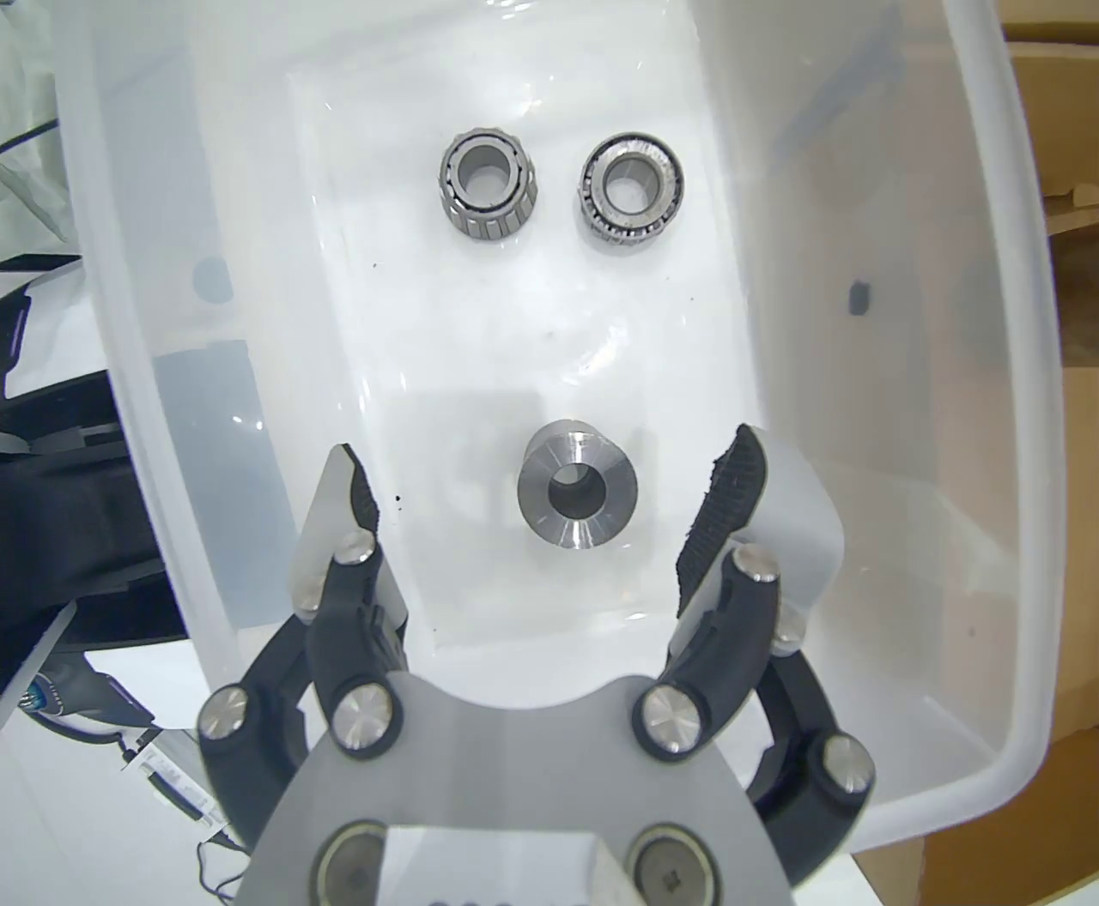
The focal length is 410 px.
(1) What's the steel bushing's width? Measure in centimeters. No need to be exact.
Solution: 4
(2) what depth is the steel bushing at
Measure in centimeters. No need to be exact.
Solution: 13
